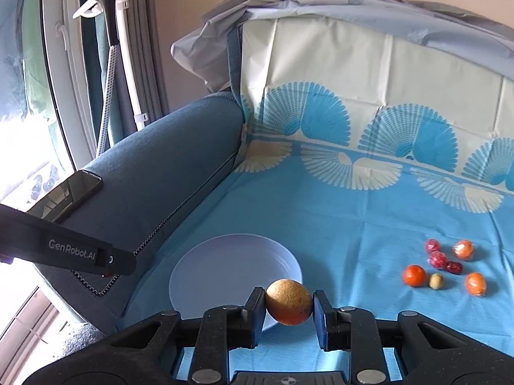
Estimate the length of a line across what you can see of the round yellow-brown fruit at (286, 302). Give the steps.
True size ≈ 2.2 cm
Edge pixels: (272, 316), (304, 287)
Size in pixels = √((304 - 272)² + (316 - 287)²) = 43 px
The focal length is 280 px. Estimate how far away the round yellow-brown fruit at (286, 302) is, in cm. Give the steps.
Distance from the camera = focal length × true size / size in pixels = 280 × 2.2 / 43 = 14.3 cm
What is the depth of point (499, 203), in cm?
58.3
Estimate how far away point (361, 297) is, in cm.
40.5
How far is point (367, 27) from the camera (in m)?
0.549
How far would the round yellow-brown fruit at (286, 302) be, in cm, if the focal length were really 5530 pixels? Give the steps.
Distance from the camera = focal length × true size / size in pixels = 5530 × 2.2 / 43 = 282.9 cm
